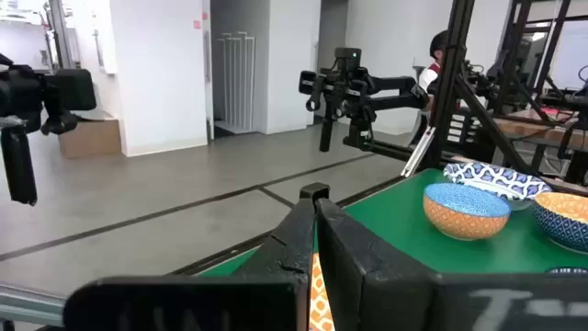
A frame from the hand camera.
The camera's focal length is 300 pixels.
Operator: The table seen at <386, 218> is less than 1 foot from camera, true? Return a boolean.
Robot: false
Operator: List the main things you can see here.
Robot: There are black robot arms and grippers, patterned bowls, a green tabletop, a dark metal frame, a cardboard-coloured box, white walls and a person in the background.
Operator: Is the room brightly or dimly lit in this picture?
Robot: The room is brightly lit, with pale walls and a lit floor.
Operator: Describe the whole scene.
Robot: A black gripper reaches over a green tabletop with patterned bowls on its right side. Other black robot arms are visible to the left and beyond the table. Behind them is a large room with a grey floor, white walls and a person partly hidden by the equipment.
